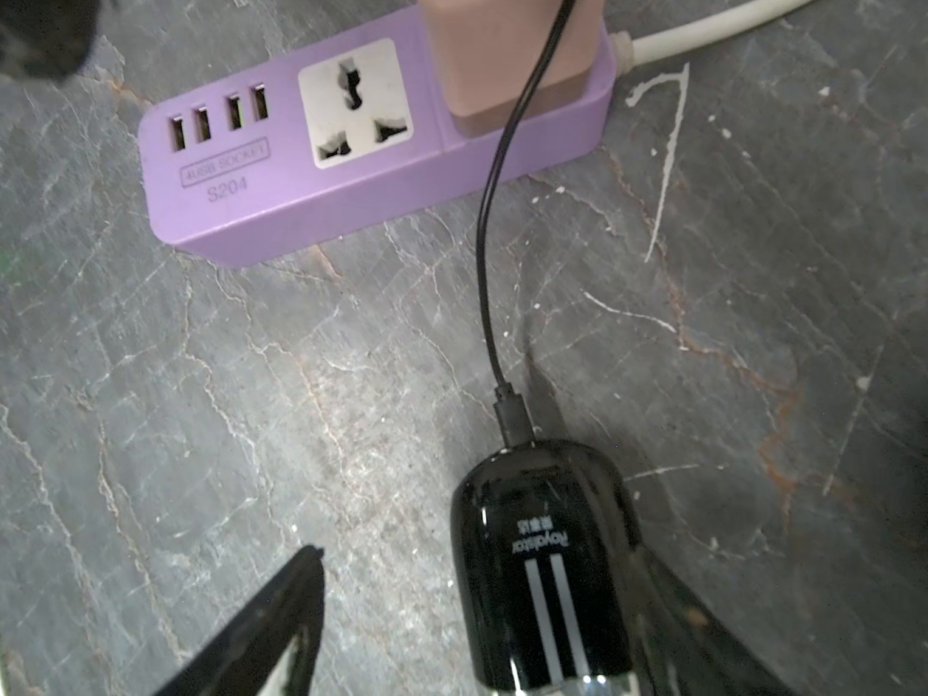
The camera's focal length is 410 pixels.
**what's the side-to-side gap from the fingers to the purple power strip at pixel (272,208)
Roughly is fine.**
3 inches left or so.

**What's the move from fingertips to the pink adapter at pixel (473,44), per gripper axis? Roughly is fine.**
Approximately 0 inches left, 4 inches up and 2 inches forward.

**camera image wise should i go up or down to be aiming at the purple power strip at pixel (272,208)**
Up.

**Would you need to slide right to line up with the black electric shaver at pixel (539,536)?**
Yes.

